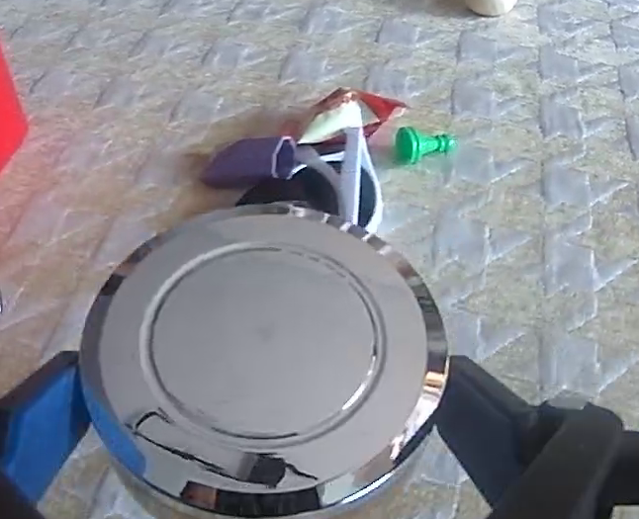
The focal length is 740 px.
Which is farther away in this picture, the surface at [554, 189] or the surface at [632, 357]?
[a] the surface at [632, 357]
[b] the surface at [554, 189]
[b]
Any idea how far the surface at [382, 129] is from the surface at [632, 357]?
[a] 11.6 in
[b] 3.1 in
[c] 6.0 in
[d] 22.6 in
[c]
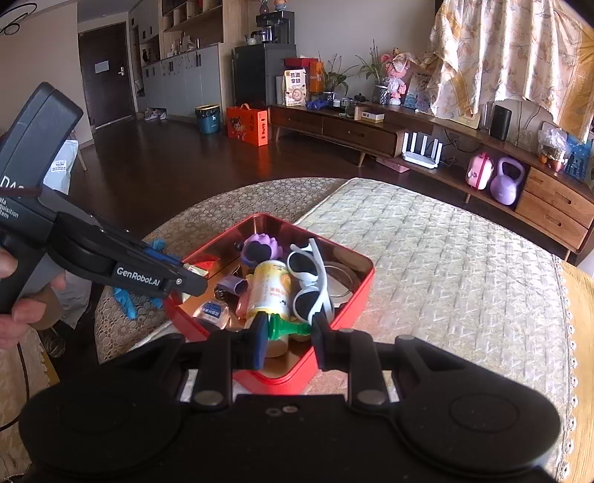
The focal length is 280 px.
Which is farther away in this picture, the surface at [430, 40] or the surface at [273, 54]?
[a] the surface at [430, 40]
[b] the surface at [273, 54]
[b]
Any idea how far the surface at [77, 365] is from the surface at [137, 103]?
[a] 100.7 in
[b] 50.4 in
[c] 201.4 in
[c]
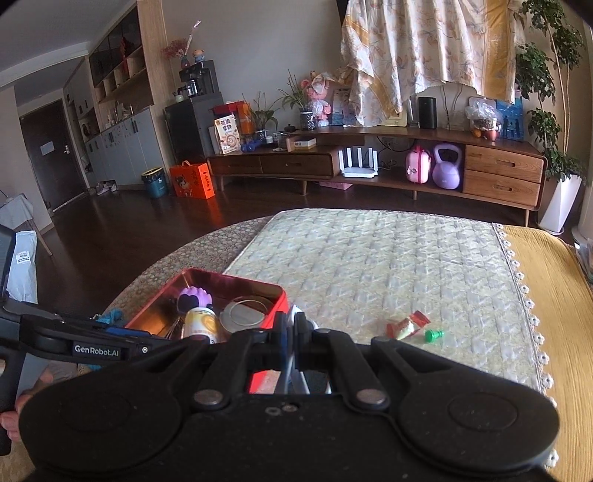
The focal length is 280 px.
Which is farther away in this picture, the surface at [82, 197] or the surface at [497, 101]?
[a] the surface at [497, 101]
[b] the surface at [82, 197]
[b]
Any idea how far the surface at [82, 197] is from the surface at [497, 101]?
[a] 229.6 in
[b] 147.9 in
[a]
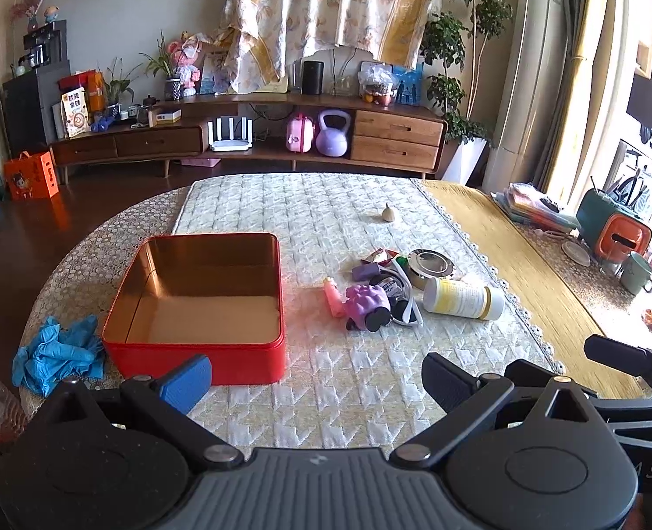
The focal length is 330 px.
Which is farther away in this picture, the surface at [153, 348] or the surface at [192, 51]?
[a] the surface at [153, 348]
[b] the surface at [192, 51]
[b]
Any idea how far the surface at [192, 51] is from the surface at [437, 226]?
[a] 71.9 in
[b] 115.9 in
[a]
